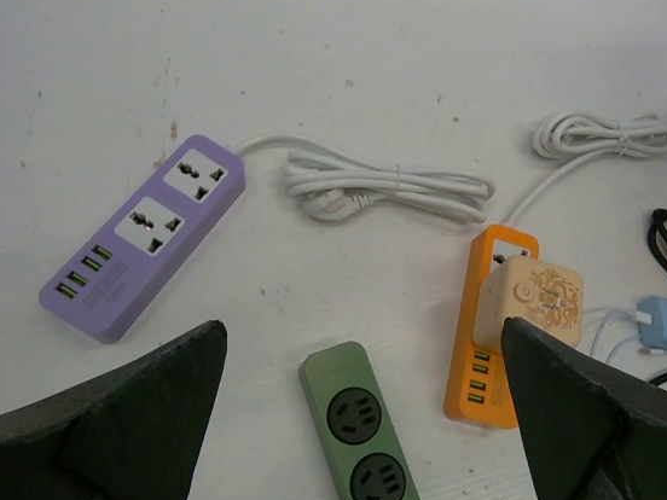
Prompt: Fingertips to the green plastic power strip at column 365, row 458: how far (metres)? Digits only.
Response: 0.192

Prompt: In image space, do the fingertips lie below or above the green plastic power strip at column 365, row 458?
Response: above

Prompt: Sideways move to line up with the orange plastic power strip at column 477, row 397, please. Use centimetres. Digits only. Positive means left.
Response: -7.1

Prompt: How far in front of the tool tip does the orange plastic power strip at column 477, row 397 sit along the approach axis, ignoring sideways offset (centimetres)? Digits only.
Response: 6.3

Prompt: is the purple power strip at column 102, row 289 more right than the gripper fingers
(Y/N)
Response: N

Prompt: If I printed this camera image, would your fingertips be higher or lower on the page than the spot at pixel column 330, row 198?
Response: lower

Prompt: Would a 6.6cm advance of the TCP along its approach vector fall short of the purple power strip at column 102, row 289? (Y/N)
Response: Y

